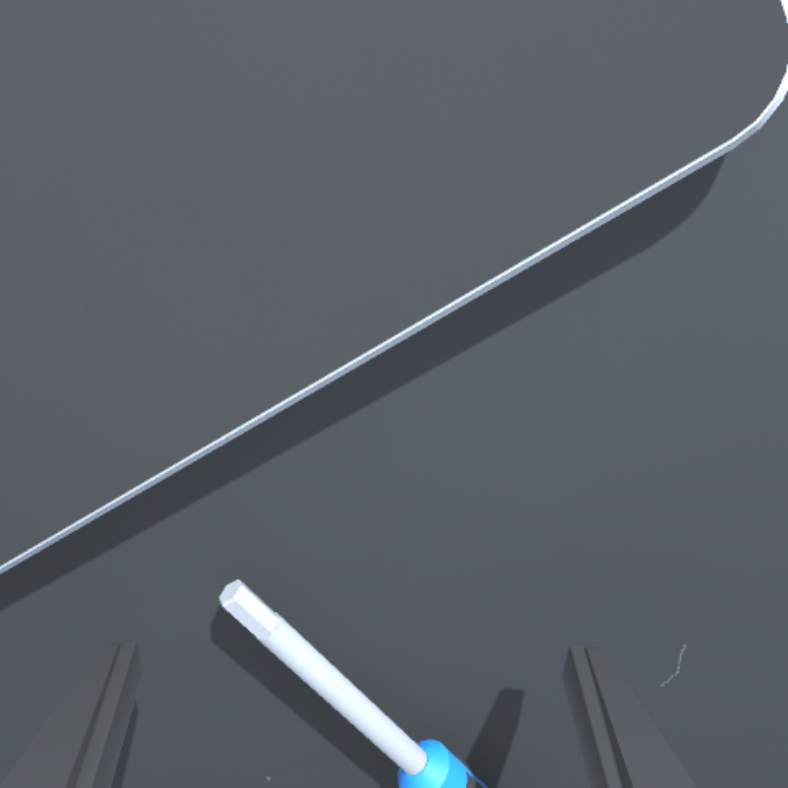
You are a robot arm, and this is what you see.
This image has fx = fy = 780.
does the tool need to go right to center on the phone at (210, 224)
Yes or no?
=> No
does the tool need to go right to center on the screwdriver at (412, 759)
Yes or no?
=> Yes
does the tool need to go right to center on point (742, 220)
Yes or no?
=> Yes
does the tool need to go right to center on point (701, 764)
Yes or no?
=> Yes
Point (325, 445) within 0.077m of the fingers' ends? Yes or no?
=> Yes
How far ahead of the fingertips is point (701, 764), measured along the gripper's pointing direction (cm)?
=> 1.3cm or so.
